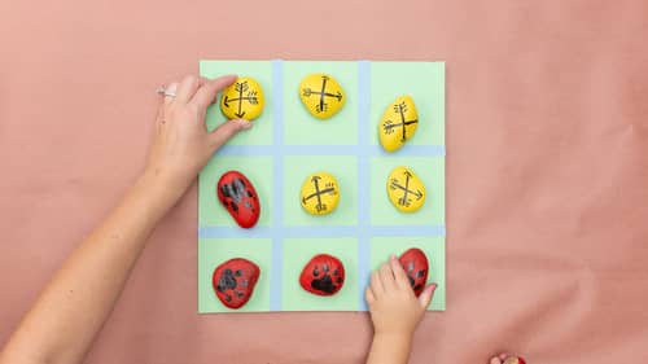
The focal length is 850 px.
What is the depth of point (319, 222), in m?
1.057
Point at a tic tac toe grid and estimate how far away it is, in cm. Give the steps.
Pixel: (338, 156)
Edges: (206, 311), (437, 62)
Apparent size = sqrt((437 - 206)^2 + (311 - 62)^2) = 340 px
Real size ≈ 42.0 cm
Distance = focal length * real size / apparent size = 850 * 42.0 / 340 = 105.0 cm
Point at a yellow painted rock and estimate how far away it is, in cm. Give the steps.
Pixel: (398, 123)
Edges: (388, 150), (408, 96)
Apparent size = sqrt((408 - 388)^2 + (150 - 96)^2) = 58 px
Real size ≈ 7.1 cm
Distance = focal length * real size / apparent size = 850 * 7.1 / 58 = 104.1 cm
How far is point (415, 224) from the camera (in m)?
1.065
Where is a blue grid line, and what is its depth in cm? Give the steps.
Pixel: (277, 187)
Edges: (275, 308), (277, 60)
Apparent size = sqrt((277 - 275)^2 + (308 - 60)^2) = 248 px
Real size ≈ 30.7 cm
Distance = focal length * real size / apparent size = 850 * 30.7 / 248 = 105.2 cm
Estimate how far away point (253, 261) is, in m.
1.050
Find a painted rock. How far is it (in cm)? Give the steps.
Pixel: (239, 198)
Edges: (226, 172), (253, 226)
Apparent size = sqrt((253 - 226)^2 + (226 - 172)^2) = 60 px
Real size ≈ 7.2 cm
Distance = focal length * real size / apparent size = 850 * 7.2 / 60 = 102.0 cm
